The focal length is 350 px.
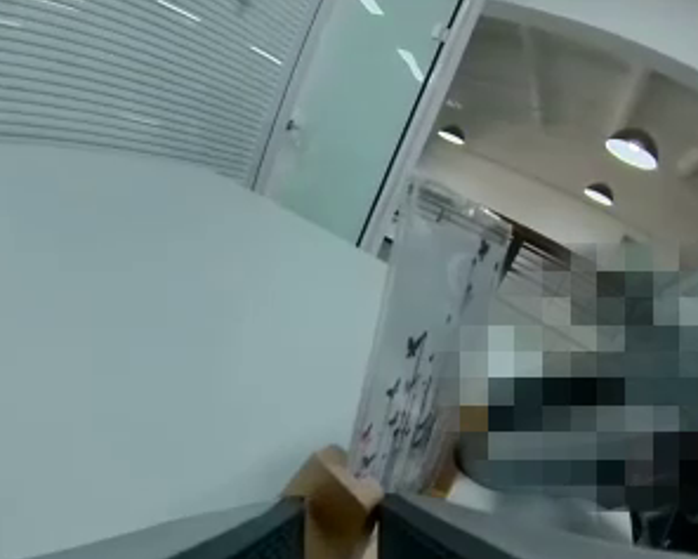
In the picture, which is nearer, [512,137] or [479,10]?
[479,10]

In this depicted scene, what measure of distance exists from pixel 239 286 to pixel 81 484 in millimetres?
237

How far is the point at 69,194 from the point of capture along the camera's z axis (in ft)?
1.277

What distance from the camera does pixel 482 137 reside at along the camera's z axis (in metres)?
4.588

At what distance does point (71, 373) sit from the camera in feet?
0.530

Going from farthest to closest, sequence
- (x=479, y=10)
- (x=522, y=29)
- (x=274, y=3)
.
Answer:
(x=522, y=29), (x=479, y=10), (x=274, y=3)

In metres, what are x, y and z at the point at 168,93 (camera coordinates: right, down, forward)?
(-0.435, -0.462, 0.780)

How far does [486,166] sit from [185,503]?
550.2 cm

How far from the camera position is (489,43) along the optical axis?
3.902m

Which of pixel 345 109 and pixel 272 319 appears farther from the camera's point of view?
pixel 345 109

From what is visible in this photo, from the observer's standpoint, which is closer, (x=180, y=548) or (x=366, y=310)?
(x=180, y=548)

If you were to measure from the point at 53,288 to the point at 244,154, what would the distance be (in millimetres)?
936

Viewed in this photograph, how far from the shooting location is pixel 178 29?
0.717 m

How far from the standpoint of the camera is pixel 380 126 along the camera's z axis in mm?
1898

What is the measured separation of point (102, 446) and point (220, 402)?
0.070 m

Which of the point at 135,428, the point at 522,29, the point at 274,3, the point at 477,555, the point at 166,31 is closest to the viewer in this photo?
the point at 477,555

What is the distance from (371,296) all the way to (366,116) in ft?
5.526

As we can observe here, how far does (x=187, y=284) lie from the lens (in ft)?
0.991

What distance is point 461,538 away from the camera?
72 millimetres

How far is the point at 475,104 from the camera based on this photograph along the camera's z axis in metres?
4.549

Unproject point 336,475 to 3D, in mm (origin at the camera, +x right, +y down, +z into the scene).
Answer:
(-4, 62, 102)

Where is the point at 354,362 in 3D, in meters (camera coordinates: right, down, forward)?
(0.005, 0.069, 0.290)

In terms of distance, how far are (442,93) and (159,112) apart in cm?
155.5
